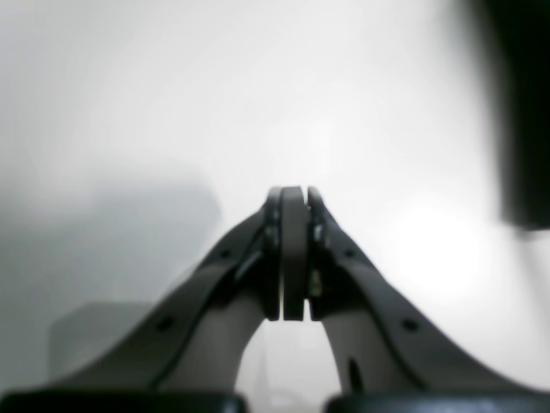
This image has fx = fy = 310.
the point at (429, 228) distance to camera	7.2 inches
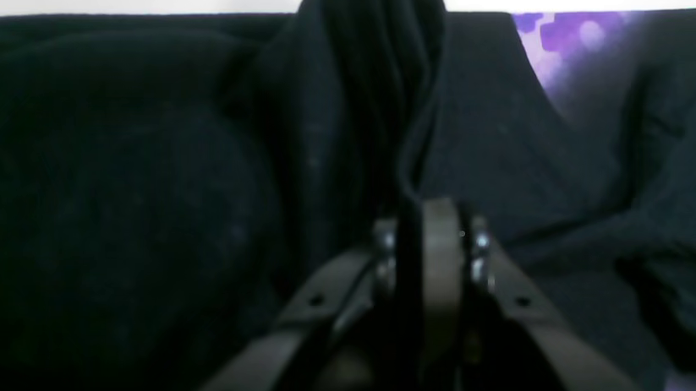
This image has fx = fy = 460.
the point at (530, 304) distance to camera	3.1 inches
